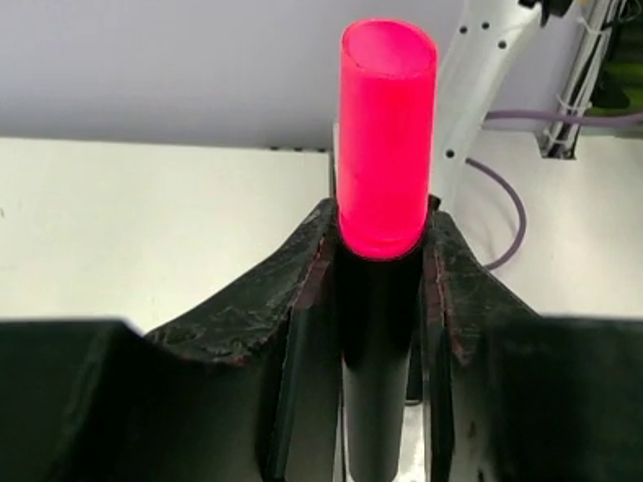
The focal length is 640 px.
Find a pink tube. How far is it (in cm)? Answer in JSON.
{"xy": [387, 87], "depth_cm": 9.9}
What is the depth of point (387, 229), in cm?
11.4
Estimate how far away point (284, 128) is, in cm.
82.1
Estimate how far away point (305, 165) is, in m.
0.775
